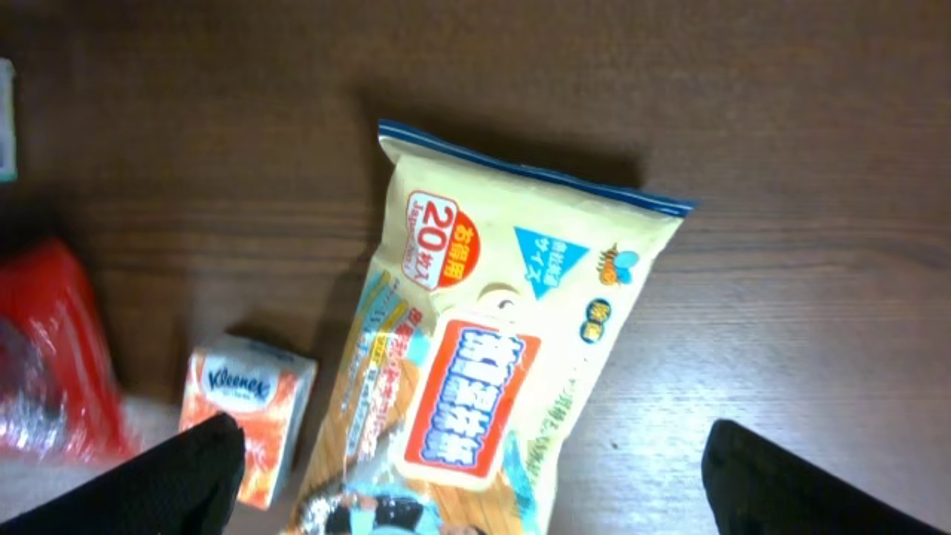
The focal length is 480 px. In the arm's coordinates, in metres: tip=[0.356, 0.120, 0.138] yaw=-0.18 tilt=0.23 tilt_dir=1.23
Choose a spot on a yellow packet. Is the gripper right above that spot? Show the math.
Yellow packet: at (513, 260)
Spot straight below the gripper: (462, 300)
Gap right in the image ~ 0.020 m
Gap up in the image ~ 0.017 m
Image right, in the arm's axes = (cos(yaw), sin(yaw)) = (cos(-0.18), sin(-0.18)) = (0.984, -0.179)
Image up, in the arm's axes = (-sin(yaw), cos(yaw)) = (0.179, 0.984)
Move = gap right * image right + gap up * image up = 0.020 * (0.984, -0.179) + 0.017 * (0.179, 0.984) = (0.023, 0.013) m
New position = tip + move = (0.356, 0.120) + (0.023, 0.013) = (0.379, 0.133) m
Distance to move = sqrt(0.023**2 + 0.013**2) = 0.026 m
Lined up (within 0.02 m)? 0.026 >= 0.02, so no
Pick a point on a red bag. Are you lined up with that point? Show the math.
Red bag: at (61, 409)
Spot straight below the gripper: (462, 300)
Gap right in the image ~ -0.184 m
Gap up in the image ~ -0.056 m
Image right, in the arm's axes = (cos(yaw), sin(yaw)) = (cos(-0.18), sin(-0.18)) = (0.984, -0.179)
Image up, in the arm's axes = (-sin(yaw), cos(yaw)) = (0.179, 0.984)
Move = gap right * image right + gap up * image up = -0.184 * (0.984, -0.179) + (-0.056) * (0.179, 0.984) = (-0.191, -0.022) m
New position = tip + move = (0.356, 0.120) + (-0.191, -0.022) = (0.165, 0.098) m
Distance to move = sqrt((-0.191)**2 + (-0.022)**2) = 0.192 m
Lined up (within 0.02 m)? 0.192 >= 0.02, so no
